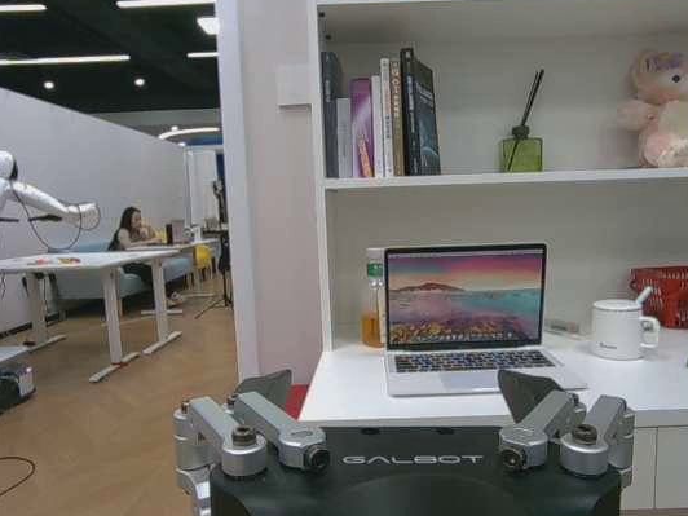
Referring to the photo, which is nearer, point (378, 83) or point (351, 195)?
point (378, 83)

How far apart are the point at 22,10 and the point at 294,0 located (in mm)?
7100

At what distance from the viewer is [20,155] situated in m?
4.75

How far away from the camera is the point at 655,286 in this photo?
1067mm

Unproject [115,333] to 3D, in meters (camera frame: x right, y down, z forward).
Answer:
(-1.455, 0.482, 3.319)

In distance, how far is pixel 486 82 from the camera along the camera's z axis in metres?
1.18

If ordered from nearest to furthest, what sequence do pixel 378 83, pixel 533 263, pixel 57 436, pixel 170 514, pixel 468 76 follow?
pixel 533 263 → pixel 378 83 → pixel 468 76 → pixel 170 514 → pixel 57 436

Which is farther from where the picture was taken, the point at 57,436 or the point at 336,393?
the point at 57,436

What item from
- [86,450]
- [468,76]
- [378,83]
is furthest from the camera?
[86,450]

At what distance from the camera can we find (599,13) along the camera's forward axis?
1016 millimetres

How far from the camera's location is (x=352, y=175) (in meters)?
1.06

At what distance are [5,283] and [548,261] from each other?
4.76m

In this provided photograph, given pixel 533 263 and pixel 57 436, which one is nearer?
pixel 533 263

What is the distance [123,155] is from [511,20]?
632.0cm

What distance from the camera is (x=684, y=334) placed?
101.8 centimetres

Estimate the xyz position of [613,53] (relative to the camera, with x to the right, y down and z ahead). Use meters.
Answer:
(0.632, -0.479, 1.158)

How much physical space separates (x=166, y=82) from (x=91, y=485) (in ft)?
19.56

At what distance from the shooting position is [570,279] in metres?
1.22

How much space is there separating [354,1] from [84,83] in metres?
7.16

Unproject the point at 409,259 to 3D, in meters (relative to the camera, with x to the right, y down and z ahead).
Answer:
(0.120, 0.003, 0.918)

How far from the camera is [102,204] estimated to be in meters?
5.66

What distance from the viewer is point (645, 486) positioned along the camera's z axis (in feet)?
2.22

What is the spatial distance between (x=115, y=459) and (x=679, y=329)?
85.37 inches
